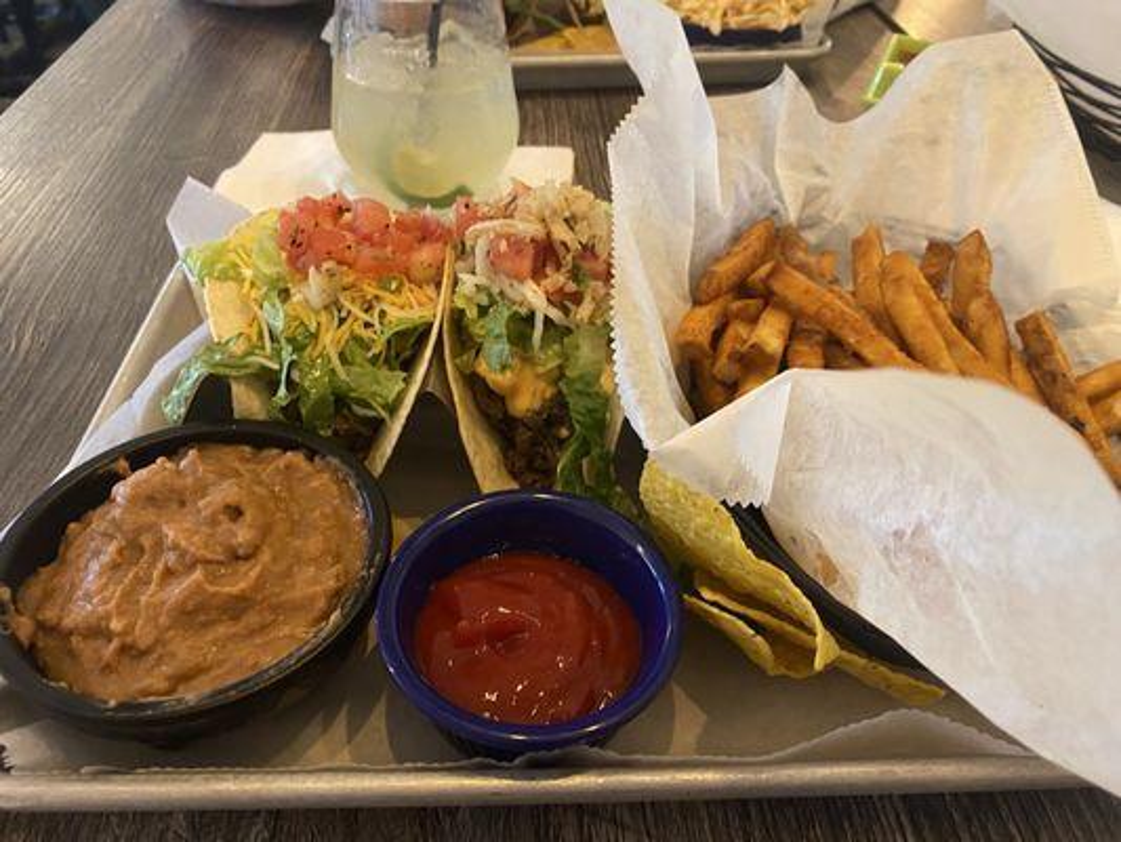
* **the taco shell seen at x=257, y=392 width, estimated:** 0.064m
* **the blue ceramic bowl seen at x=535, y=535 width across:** 0.076m
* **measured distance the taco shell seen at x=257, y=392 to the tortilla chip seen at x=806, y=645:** 0.171m
